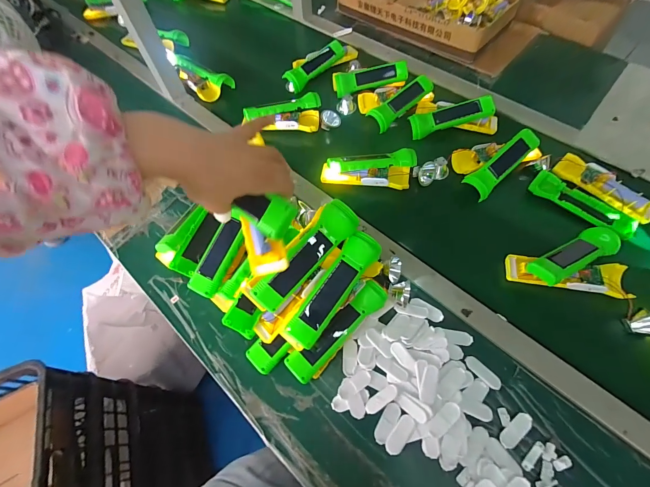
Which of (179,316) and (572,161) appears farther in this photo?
(572,161)

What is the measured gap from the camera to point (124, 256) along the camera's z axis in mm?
534

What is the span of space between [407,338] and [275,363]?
0.608 ft

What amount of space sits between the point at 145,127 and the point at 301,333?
0.897ft

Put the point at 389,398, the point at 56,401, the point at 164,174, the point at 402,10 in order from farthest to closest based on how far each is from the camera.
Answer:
the point at 402,10 > the point at 56,401 > the point at 389,398 > the point at 164,174

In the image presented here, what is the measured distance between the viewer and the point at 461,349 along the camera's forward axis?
427 mm

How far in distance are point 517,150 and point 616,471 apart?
476 mm

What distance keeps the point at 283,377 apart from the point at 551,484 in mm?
336

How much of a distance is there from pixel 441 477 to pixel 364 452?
0.093 meters

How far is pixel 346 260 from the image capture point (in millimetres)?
405

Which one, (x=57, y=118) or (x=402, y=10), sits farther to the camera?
(x=402, y=10)

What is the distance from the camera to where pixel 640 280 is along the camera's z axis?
48.7 cm

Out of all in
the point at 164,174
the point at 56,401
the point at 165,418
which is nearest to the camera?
the point at 164,174

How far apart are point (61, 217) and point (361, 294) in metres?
0.330

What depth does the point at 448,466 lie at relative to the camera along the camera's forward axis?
1.194ft

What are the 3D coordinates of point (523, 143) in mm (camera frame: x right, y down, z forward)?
(362, -182, 557)

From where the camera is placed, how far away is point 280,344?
0.416m

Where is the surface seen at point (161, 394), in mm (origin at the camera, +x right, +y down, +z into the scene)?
(-460, 425, 860)

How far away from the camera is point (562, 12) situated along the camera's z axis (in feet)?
2.504

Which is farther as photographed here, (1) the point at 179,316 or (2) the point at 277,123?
(2) the point at 277,123

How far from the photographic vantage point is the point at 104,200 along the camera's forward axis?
0.197 meters

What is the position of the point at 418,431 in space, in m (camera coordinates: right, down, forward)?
(0.117, 0.235, 0.382)

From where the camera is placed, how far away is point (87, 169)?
18.3 centimetres
